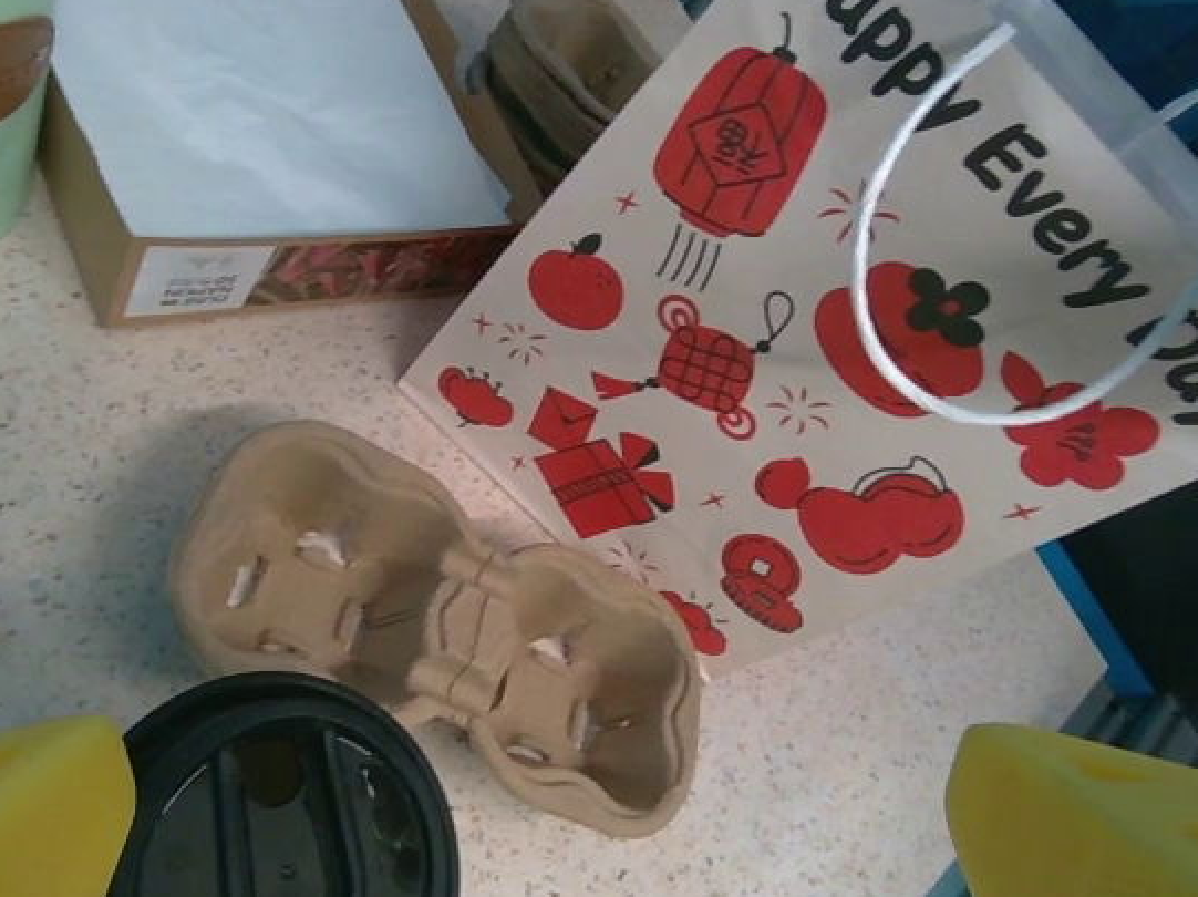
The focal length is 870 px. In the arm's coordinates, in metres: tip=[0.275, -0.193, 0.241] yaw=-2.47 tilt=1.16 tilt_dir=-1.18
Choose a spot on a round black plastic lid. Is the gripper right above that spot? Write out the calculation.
Round black plastic lid: at (282, 849)
Spot straight below the gripper: (245, 883)
Gap right in the image ≈ 0.007 m
Gap up in the image ≈ 0.007 m
Image right, in the arm's axes = (cos(yaw), sin(yaw)) = (cos(-2.47), sin(-2.47)) = (-0.783, -0.622)
Image up, in the arm's axes = (-sin(yaw), cos(yaw)) = (0.622, -0.783)
Move = gap right × image right + gap up × image up = 0.007 × (-0.783, -0.622) + 0.007 × (0.622, -0.783) = (-0.001, -0.010) m
Goal = tip + move = (0.275, -0.193) + (-0.001, -0.010) = (0.274, -0.203) m
Length of the move = √((-0.001)² + (-0.010)²) = 0.010 m
Lined up (within 0.02 m)? 0.010 < 0.02, so yes
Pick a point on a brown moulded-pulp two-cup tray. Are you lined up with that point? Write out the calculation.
Brown moulded-pulp two-cup tray: at (448, 627)
Spot straight below the gripper: (245, 883)
Gap right in the image ≈ 0.076 m
Gap up in the image ≈ 0.099 m
Image right, in the arm's axes = (cos(yaw), sin(yaw)) = (cos(-2.47), sin(-2.47)) = (-0.783, -0.622)
Image up, in the arm's axes = (-sin(yaw), cos(yaw)) = (0.622, -0.783)
Move = gap right × image right + gap up × image up = 0.076 × (-0.783, -0.622) + 0.099 × (0.622, -0.783) = (0.002, -0.125) m
Goal = tip + move = (0.275, -0.193) + (0.002, -0.125) = (0.277, -0.318) m
Length of the move = √(0.002² + (-0.125)²) = 0.125 m
Lined up (within 0.02 m)? 0.125 ≥ 0.02, so no
